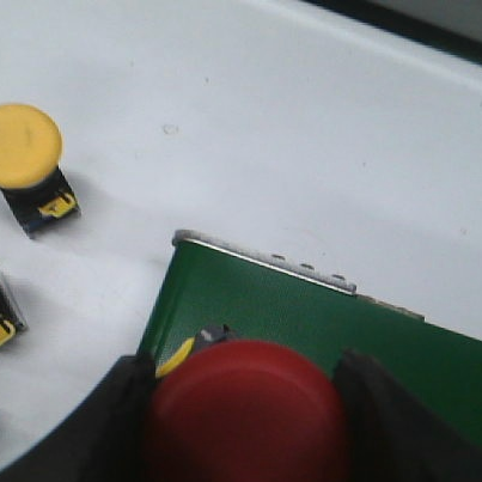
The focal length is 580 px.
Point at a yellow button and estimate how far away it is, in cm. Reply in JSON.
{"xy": [13, 140], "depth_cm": 24.4}
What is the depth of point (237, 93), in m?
0.349
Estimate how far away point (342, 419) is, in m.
0.108
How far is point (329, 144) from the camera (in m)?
0.349
